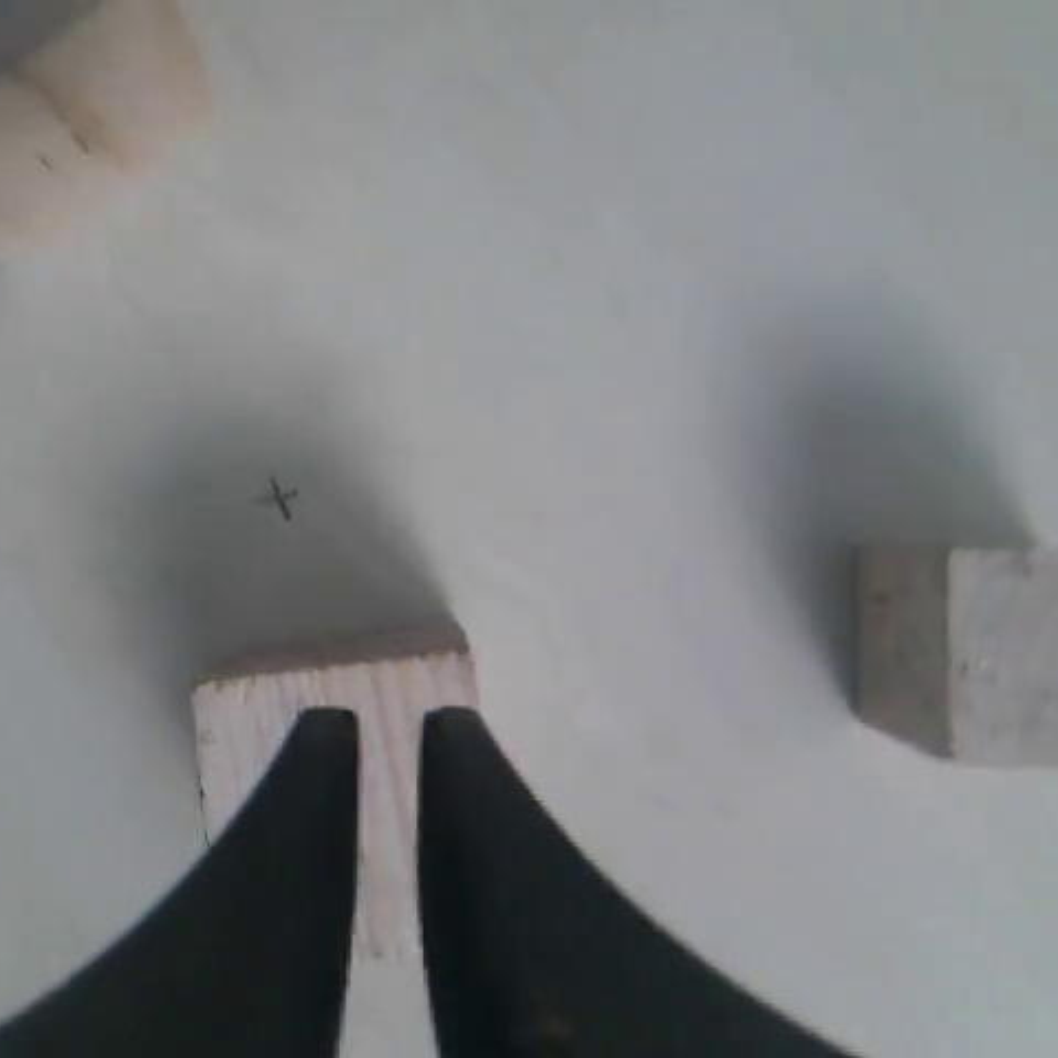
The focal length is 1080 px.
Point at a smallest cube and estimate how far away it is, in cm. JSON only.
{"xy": [973, 651], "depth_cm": 19.1}
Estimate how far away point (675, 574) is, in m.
0.23
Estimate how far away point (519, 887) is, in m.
0.08
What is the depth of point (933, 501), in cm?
23.2
